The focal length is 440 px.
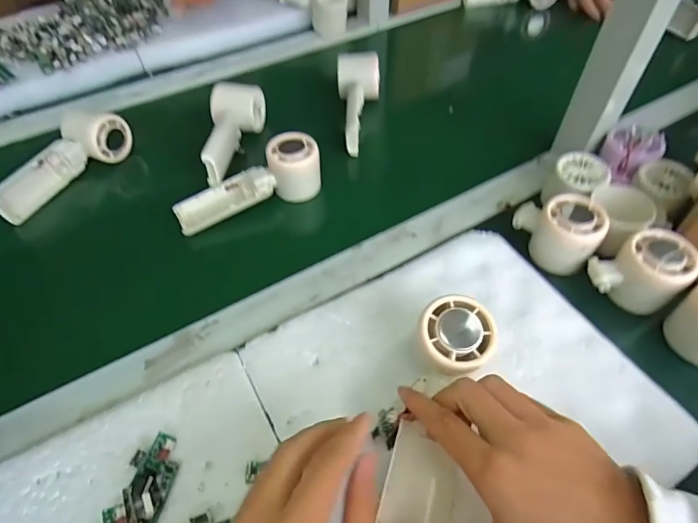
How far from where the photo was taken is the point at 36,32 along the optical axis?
61.9cm

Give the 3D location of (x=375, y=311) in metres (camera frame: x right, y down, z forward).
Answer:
(0.024, 0.044, 0.383)

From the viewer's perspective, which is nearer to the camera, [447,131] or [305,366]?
[305,366]

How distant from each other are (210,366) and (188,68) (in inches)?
19.55

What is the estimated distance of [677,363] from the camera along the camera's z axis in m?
0.37

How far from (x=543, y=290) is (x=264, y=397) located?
26.2 cm

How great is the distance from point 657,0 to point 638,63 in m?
0.06

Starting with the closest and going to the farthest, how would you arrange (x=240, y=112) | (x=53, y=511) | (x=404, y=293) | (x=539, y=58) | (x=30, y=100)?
(x=53, y=511), (x=404, y=293), (x=240, y=112), (x=30, y=100), (x=539, y=58)

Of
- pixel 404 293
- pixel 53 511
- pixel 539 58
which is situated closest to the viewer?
pixel 53 511

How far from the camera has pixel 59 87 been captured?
609mm

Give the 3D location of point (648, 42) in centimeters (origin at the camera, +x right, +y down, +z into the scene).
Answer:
(27.6, -20.2, 40.0)

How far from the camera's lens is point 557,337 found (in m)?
0.37

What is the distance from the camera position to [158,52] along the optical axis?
2.173ft

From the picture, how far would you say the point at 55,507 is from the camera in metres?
0.29

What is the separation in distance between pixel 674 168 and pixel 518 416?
0.35 metres

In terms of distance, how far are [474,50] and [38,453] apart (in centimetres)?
91.3

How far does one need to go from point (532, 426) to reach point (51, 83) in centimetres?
71.5

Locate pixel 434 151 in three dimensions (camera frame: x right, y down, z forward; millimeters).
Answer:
(170, -219, 865)

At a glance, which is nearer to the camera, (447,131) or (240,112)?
(240,112)

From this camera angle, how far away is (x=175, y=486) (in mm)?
297

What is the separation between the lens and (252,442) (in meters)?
0.32

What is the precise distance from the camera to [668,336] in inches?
14.63

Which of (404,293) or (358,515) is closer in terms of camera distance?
(358,515)
